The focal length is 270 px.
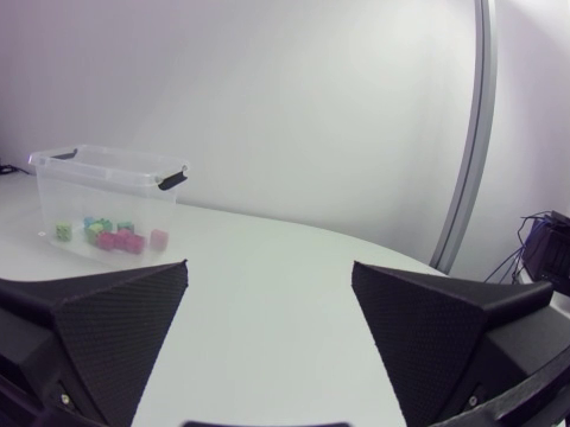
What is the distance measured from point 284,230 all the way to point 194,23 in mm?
674

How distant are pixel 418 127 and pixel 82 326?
36.76 inches

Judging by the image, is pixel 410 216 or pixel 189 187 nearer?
pixel 189 187

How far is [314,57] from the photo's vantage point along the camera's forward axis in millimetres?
690

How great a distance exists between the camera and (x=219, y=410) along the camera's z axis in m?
0.212

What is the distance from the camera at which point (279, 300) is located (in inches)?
16.75

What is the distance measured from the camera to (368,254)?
68.4 cm

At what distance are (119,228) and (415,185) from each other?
85.7 cm

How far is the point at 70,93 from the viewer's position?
2.086 feet

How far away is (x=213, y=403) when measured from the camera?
0.218 meters

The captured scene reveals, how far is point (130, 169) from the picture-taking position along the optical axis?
475 millimetres

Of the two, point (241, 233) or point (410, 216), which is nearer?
point (241, 233)

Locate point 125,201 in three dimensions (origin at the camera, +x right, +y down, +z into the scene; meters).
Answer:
(-0.224, -0.015, 0.333)

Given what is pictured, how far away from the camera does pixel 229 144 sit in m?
0.755

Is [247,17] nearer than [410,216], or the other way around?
[247,17]

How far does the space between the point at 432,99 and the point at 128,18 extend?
1.035 metres

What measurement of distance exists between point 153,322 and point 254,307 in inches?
13.42

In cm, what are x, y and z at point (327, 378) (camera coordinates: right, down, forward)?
(5.3, 20.1, 28.1)

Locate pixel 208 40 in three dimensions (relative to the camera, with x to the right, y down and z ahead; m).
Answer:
(-0.219, -0.500, 0.646)

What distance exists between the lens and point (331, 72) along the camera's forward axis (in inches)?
27.92

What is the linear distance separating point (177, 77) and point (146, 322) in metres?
0.790
